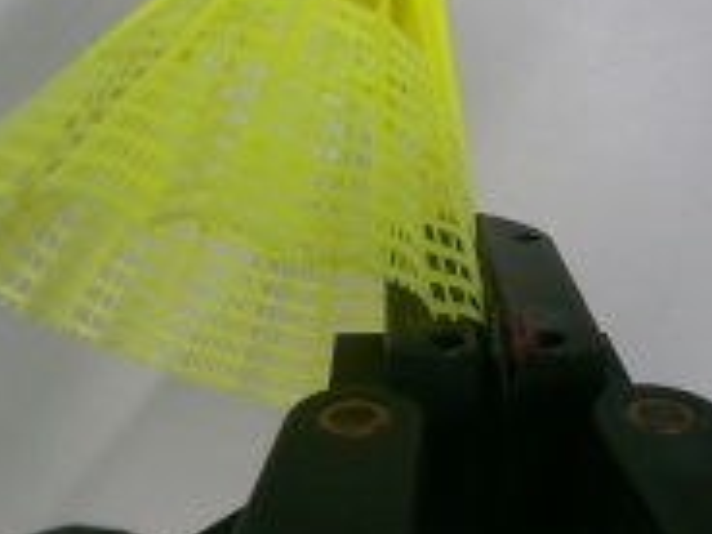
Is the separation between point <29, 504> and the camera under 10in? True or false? True.
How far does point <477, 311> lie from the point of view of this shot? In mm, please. About 98mm.
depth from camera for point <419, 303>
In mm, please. About 97mm.
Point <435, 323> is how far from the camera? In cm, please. About 9cm.
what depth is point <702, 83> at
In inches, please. About 8in.
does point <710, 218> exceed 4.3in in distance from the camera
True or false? True.
